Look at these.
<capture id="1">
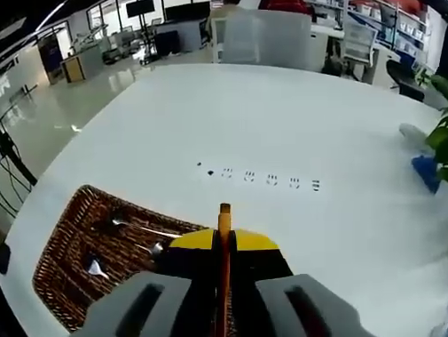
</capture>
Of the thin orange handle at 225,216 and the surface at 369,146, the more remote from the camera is the surface at 369,146.
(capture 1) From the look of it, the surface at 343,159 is 0.354 meters from the camera.
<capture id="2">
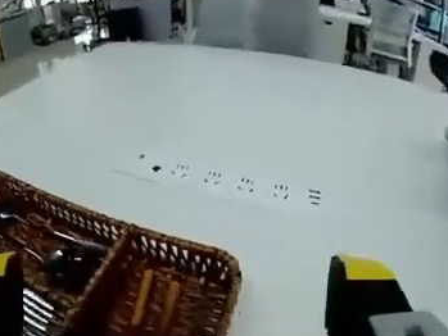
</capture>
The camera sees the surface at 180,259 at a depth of 0.217 meters.
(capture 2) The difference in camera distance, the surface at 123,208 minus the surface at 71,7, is -3.863 meters.
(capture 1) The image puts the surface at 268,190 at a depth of 0.322 meters.
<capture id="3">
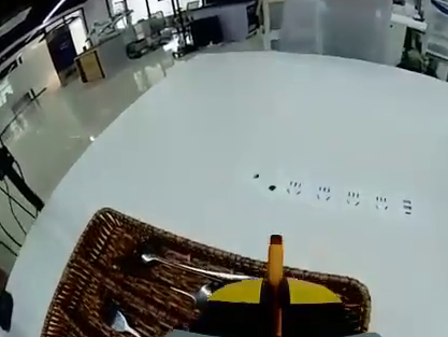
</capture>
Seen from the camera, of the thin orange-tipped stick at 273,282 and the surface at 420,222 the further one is the surface at 420,222.
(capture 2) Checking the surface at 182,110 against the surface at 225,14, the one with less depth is the surface at 182,110.
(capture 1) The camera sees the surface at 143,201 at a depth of 0.318 meters.
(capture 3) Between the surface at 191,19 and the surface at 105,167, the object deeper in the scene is the surface at 191,19.
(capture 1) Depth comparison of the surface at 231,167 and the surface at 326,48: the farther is the surface at 326,48.
